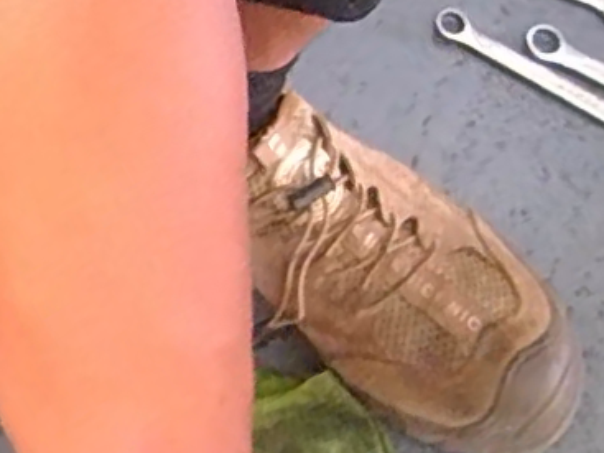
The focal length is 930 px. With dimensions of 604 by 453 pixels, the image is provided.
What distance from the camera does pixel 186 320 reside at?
0.799 feet

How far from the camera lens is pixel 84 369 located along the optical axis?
0.243 meters

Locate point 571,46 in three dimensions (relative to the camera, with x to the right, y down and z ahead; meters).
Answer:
(0.164, -0.110, 0.567)

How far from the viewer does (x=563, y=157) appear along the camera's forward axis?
21.36 inches

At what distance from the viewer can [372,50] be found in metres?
0.572

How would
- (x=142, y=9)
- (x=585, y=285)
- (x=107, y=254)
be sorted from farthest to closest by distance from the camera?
(x=585, y=285)
(x=107, y=254)
(x=142, y=9)

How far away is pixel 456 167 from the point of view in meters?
0.546

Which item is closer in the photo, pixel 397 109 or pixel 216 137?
pixel 216 137

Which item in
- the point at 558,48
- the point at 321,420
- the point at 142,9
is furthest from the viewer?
the point at 558,48

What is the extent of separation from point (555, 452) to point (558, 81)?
8.53 inches

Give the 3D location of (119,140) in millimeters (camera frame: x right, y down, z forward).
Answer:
(-44, -21, 222)

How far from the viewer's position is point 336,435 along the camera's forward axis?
45.7cm

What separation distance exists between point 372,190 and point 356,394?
10.2 centimetres

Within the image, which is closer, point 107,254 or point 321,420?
point 107,254

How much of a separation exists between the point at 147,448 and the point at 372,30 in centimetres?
37.7

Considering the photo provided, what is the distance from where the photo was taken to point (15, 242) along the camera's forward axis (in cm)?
23.1

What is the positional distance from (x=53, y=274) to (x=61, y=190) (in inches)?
0.88

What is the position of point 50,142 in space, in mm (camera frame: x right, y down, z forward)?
(-61, -20, 221)

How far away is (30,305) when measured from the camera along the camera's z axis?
0.237 metres

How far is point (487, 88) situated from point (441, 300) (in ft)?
0.579

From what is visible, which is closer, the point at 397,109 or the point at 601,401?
the point at 601,401

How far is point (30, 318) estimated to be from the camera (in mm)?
238

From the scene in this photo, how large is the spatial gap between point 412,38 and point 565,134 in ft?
0.354
